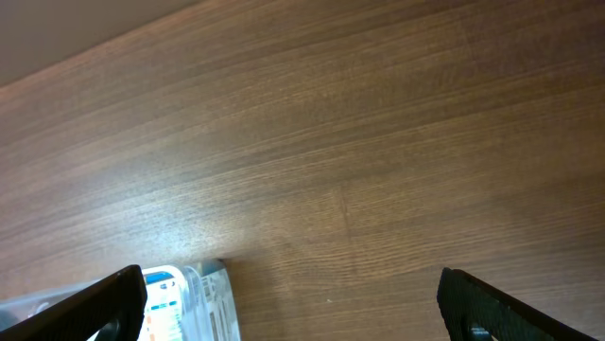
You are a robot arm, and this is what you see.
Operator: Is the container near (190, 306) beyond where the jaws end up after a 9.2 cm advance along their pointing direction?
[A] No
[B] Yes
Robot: B
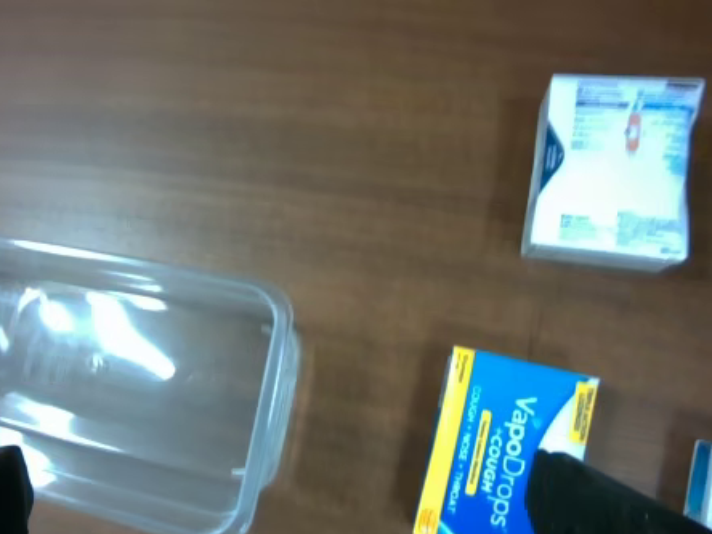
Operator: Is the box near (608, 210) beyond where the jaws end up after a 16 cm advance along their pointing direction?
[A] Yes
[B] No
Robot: A
